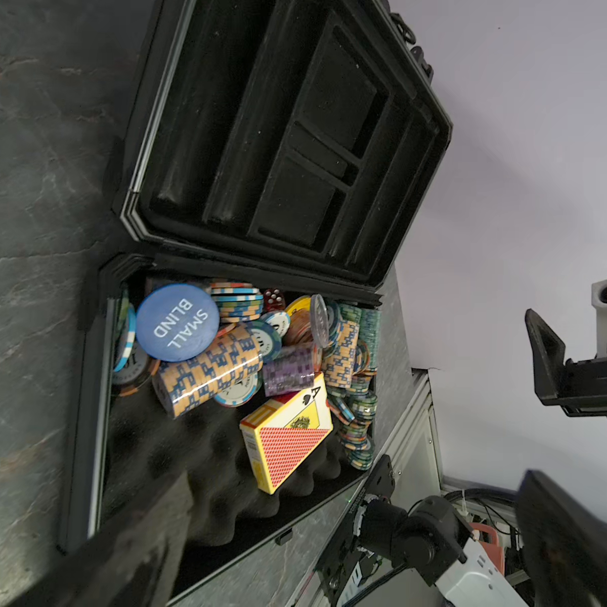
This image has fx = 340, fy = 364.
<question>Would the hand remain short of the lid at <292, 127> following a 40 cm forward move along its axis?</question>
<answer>No.</answer>
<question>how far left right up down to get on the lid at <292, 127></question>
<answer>Left: 4.4 cm and up: 7.9 cm.</answer>
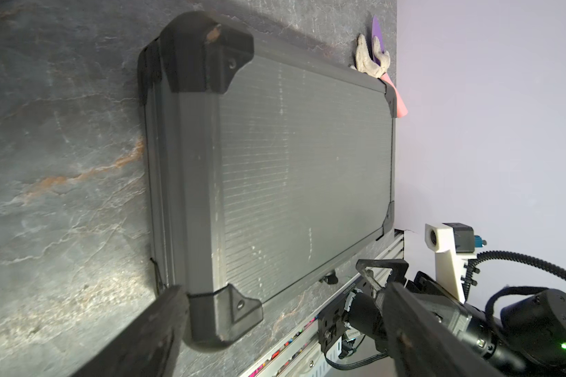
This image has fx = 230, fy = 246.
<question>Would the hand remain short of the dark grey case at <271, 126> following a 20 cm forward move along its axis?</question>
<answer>No.</answer>
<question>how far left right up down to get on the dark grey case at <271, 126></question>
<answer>Left: 0.7 cm and up: 3.3 cm.</answer>
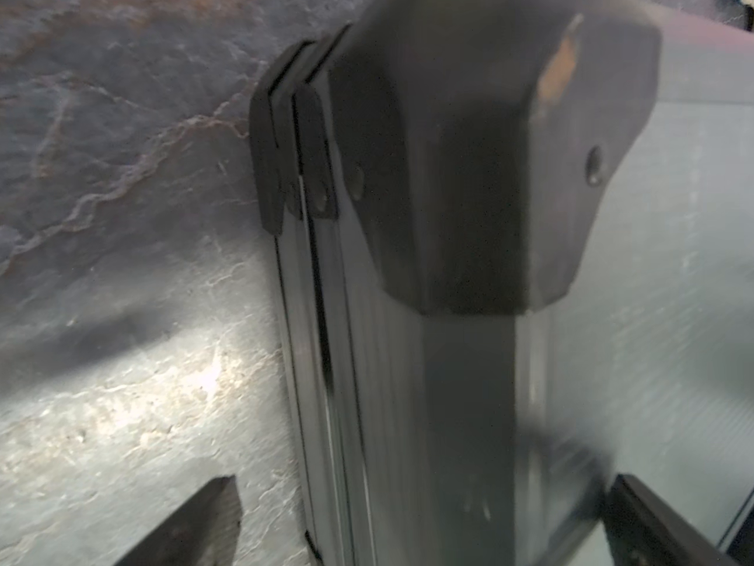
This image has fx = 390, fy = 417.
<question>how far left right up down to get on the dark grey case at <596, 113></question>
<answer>Right: 2.7 cm and up: 8.2 cm.</answer>
